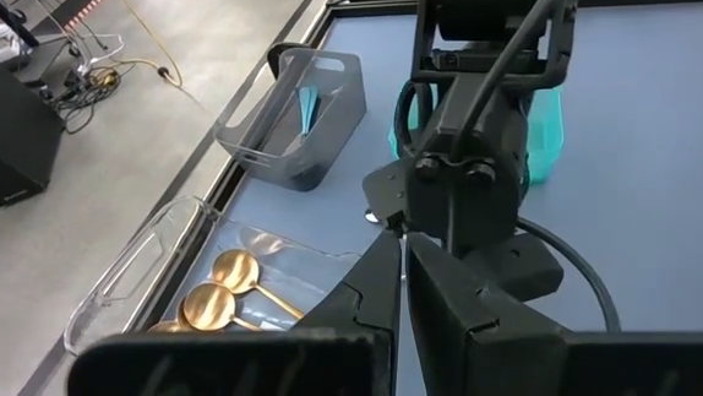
What is the direct line distance between the smooth grey plastic bin at column 282, row 158 and the gold spoon at column 235, row 266? Roughly is fine. Approx. 13 centimeters.
Is the smooth grey plastic bin more than 10 centimeters in width? Return a boolean. True
